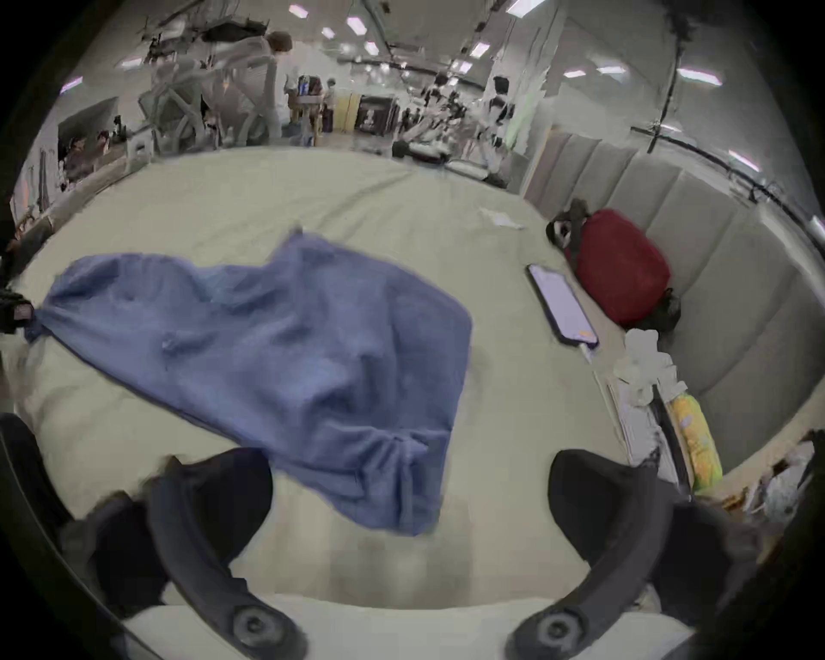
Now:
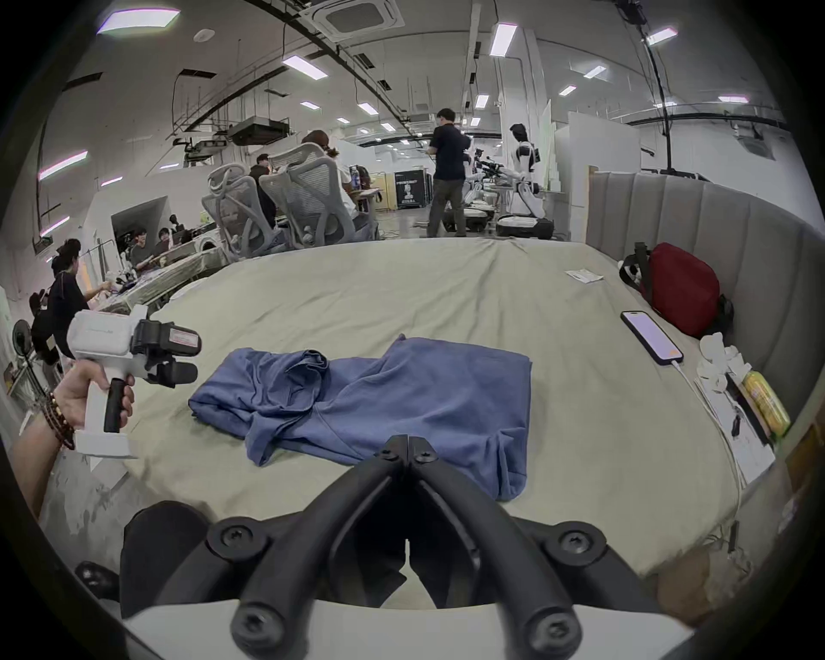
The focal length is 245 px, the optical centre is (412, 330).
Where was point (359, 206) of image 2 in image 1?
[298, 114]
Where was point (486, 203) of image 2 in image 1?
[444, 146]
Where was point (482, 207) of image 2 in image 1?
[439, 148]
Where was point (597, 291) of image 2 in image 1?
[507, 237]
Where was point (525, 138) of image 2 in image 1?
[504, 92]
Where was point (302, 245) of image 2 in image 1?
[222, 147]
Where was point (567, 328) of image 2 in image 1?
[437, 258]
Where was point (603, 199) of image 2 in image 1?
[557, 158]
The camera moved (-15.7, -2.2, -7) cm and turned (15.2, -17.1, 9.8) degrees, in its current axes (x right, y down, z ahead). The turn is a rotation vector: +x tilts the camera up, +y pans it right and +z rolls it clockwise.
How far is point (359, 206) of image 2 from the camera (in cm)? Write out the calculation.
Same point in image 1: (298, 114)
Lens distortion: too large to triangulate
Estimated depth ≈ 150.9 cm
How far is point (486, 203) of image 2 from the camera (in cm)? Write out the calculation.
Same point in image 1: (444, 146)
Lens distortion: too large to triangulate
Estimated depth ≈ 385.8 cm
